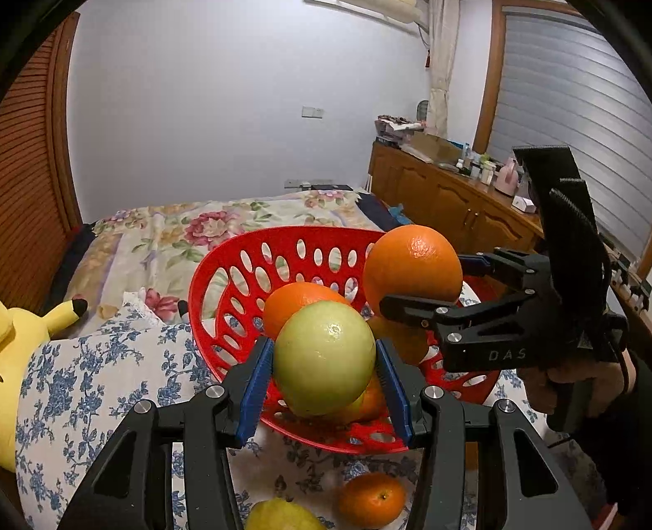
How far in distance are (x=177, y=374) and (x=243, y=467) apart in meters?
0.107

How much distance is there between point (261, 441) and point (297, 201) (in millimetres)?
1140

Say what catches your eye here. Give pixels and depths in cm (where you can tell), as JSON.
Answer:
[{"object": "yellow plush toy", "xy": [12, 348]}, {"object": "yellow-green pear", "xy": [281, 518]}, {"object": "red perforated basket", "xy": [227, 261], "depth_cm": 20.1}, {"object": "blue-flowered cloth", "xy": [99, 369]}, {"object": "wooden cabinet", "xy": [451, 195], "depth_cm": 137.5}, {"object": "green apple", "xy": [324, 364], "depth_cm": 9.5}]

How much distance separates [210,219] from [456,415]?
1.080m

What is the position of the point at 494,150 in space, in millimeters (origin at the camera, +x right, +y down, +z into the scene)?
(1205, -841, 1406)

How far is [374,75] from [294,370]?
222.3cm

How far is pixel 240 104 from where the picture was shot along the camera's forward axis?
145.5 centimetres

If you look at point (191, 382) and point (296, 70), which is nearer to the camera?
point (191, 382)

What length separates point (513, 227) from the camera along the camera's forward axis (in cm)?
102.2

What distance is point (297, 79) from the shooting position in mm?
1474

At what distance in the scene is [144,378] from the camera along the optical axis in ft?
0.592

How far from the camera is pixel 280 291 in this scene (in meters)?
0.207

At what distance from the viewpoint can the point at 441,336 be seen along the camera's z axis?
0.364 ft

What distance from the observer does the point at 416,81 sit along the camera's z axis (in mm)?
1722

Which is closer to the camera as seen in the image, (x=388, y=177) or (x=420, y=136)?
(x=420, y=136)

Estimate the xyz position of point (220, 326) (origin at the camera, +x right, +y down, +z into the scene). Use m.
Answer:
(-0.076, 0.043, 0.167)

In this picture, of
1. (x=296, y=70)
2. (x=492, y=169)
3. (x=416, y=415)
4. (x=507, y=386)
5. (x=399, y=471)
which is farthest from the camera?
(x=296, y=70)

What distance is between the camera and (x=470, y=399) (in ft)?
0.424
